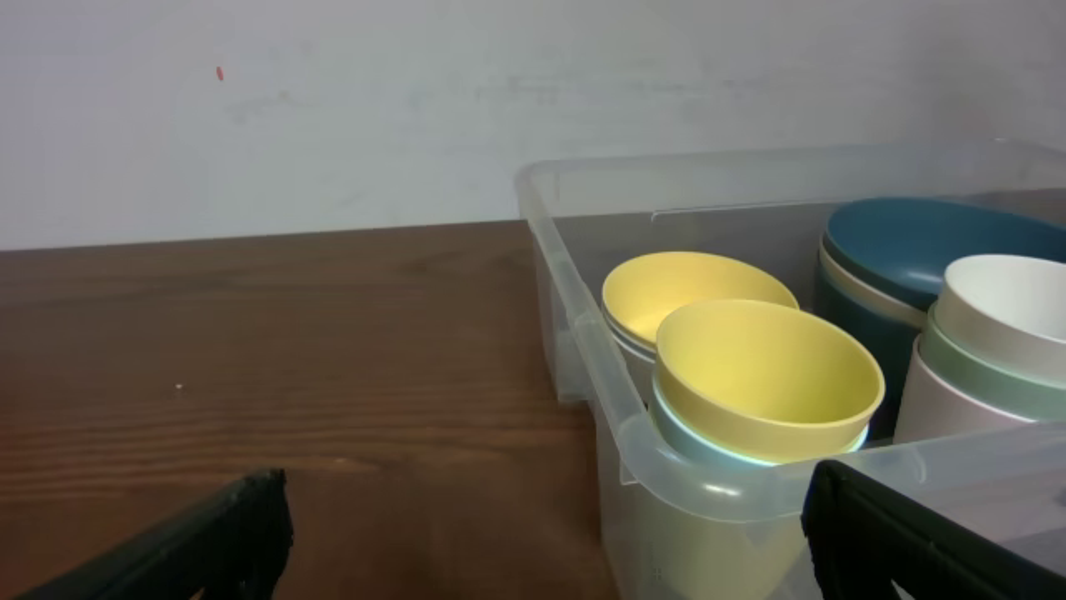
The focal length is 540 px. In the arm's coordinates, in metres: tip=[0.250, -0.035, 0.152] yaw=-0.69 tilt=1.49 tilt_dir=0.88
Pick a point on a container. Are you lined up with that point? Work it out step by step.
Container: at (968, 474)
Where the gripper would land, going straight down: below the image
Offset right in the image ~ 0.122 m
Offset up in the image ~ 0.040 m
Image right, in the arm's axes = (cos(yaw), sin(yaw)) = (cos(-0.69), sin(-0.69)) = (0.771, -0.637)
Image up, in the arm's axes = (-sin(yaw), cos(yaw)) = (0.637, 0.771)
Move = offset right * image right + offset up * image up = 0.122 * (0.771, -0.637) + 0.040 * (0.637, 0.771) = (0.120, -0.047) m
Target = tip + move = (0.250, -0.035) + (0.120, -0.047) = (0.370, -0.082) m
Distance to move = sqrt(0.120**2 + (-0.047)**2) = 0.129 m
Lined up (within 0.02 m)? 0.129 >= 0.02, so no
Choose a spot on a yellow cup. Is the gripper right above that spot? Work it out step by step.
Yellow cup: at (772, 382)
Where the gripper would land, going straight down: below the image
Offset right in the image ~ 0.097 m
Offset up in the image ~ 0.107 m
Image right, in the arm's axes = (cos(yaw), sin(yaw)) = (cos(-0.69), sin(-0.69)) = (0.771, -0.637)
Image up, in the arm's axes = (-sin(yaw), cos(yaw)) = (0.637, 0.771)
Move = offset right * image right + offset up * image up = 0.097 * (0.771, -0.637) + 0.107 * (0.637, 0.771) = (0.143, 0.021) m
Target = tip + move = (0.250, -0.035) + (0.143, 0.021) = (0.393, -0.014) m
Distance to move = sqrt(0.143**2 + 0.021**2) = 0.145 m
Lined up (within 0.02 m)? 0.145 >= 0.02, so no
